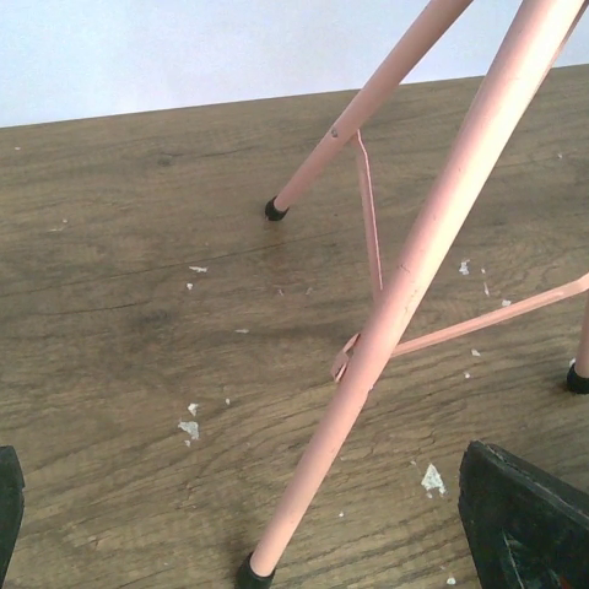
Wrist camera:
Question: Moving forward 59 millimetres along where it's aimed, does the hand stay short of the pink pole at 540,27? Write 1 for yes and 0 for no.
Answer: 1

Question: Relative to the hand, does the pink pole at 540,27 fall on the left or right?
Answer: right

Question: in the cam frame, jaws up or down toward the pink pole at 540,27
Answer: up

